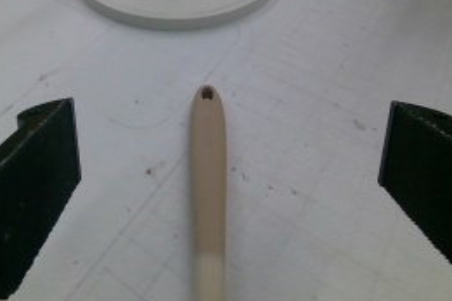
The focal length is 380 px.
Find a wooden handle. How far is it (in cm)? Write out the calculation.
Pixel: (208, 153)
Opposite edges: (193, 197), (226, 197)
Size in the image = 226 - 193 = 33 px
True size ≈ 1.8 cm
Distance = focal length * true size / size in the image = 380 * 1.8 / 33 = 20.7 cm
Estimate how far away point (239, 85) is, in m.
0.281
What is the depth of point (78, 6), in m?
0.349
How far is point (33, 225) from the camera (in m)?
0.076
